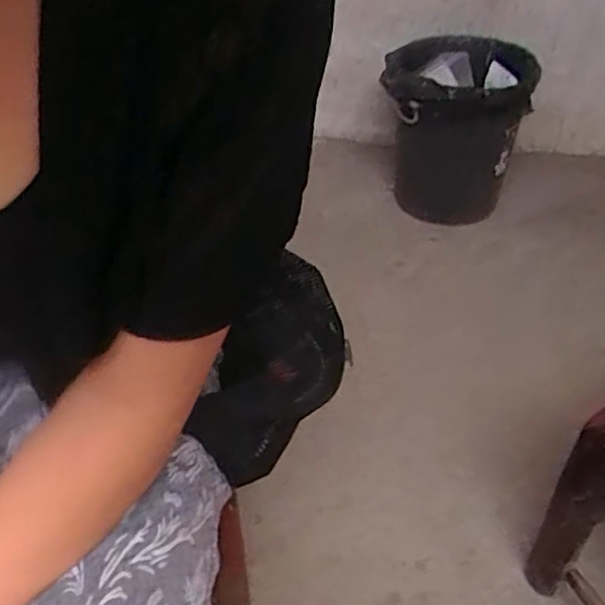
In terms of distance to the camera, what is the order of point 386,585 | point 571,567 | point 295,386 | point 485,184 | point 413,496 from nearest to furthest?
point 295,386 < point 571,567 < point 386,585 < point 413,496 < point 485,184

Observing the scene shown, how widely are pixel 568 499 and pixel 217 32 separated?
1.923 feet

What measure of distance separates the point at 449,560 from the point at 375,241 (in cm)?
64.9

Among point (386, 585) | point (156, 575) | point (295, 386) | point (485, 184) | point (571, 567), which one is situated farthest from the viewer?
point (485, 184)

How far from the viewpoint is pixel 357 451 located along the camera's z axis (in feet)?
2.984

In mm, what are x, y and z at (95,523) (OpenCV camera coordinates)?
(-112, 120, 355)

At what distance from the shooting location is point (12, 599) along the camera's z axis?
339 millimetres

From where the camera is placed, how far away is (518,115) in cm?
115.8

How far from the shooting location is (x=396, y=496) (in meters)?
0.856

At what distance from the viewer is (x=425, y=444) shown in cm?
92.9

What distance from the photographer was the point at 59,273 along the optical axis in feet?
0.882

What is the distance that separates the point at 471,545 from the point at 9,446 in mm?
580

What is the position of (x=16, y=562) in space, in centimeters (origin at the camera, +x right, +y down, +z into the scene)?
(-14.8, 13.5, 33.9)

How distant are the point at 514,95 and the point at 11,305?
3.574ft

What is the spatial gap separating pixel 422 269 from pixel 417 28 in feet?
1.486

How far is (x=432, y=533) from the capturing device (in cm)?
80.6

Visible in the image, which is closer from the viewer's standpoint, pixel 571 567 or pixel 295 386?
pixel 295 386

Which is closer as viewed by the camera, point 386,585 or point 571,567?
point 571,567

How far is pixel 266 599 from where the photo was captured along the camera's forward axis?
2.443 ft

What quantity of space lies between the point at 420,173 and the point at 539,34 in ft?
1.089

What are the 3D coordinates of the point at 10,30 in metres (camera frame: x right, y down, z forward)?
(-0.092, -0.085, 0.204)

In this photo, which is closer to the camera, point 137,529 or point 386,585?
point 137,529

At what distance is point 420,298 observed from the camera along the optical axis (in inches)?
48.24
